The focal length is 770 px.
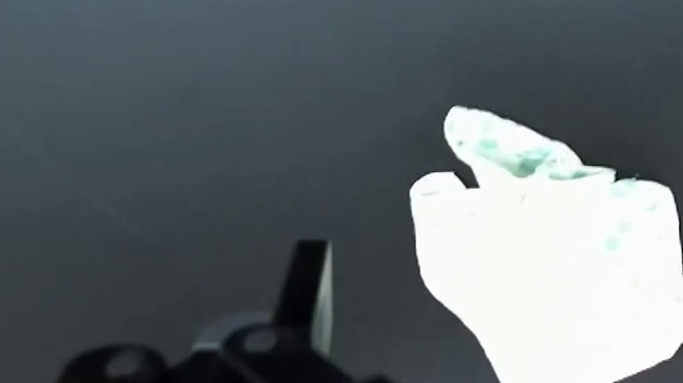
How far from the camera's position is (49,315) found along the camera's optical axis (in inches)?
26.48

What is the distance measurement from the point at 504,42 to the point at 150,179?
282mm

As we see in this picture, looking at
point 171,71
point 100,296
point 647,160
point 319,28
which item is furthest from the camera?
point 100,296

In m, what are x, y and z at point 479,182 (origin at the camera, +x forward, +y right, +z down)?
(0.486, 0.088, -0.006)

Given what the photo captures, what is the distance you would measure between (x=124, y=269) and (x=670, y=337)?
40.8 cm

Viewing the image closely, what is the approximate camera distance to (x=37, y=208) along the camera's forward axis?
631 mm

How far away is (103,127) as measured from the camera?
578 millimetres

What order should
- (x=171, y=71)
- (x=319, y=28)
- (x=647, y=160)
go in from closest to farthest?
(x=647, y=160)
(x=319, y=28)
(x=171, y=71)

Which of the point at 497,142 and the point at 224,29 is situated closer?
the point at 497,142

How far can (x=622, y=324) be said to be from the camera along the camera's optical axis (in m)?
0.473

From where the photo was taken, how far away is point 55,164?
1.991 feet

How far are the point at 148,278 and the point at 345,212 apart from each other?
18.3 cm

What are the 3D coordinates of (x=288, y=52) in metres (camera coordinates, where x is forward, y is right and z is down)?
(0.504, -0.034, -0.090)

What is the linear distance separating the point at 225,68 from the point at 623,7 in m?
0.258

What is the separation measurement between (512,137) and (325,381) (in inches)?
14.98

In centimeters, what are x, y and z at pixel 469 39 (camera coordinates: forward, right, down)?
(46.0, 7.7, -9.2)

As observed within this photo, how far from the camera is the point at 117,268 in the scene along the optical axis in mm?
626

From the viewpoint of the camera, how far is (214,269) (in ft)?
1.944

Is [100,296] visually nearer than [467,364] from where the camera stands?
No

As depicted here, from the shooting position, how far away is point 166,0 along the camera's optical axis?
1.706 feet

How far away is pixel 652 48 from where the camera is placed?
1.401 ft

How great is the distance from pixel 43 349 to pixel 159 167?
229 mm
